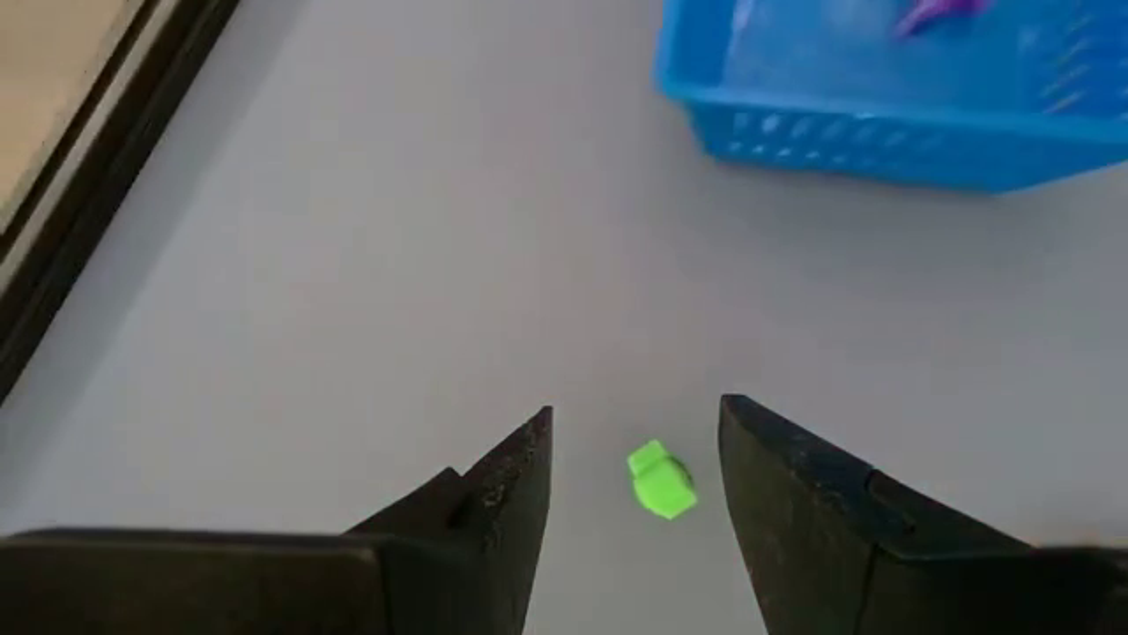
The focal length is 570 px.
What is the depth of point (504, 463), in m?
0.074
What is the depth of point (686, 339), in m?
0.167
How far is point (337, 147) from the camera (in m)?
0.197
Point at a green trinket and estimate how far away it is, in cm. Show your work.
Pixel: (661, 480)
Opposite edges: (637, 448), (681, 514)
Apparent size = √((681 − 637)² + (514 − 448)²) = 79 px
Real size ≈ 2.2 cm
Depth = focal length × real size ÷ apparent size = 570 × 2.2 ÷ 79 = 15.9 cm
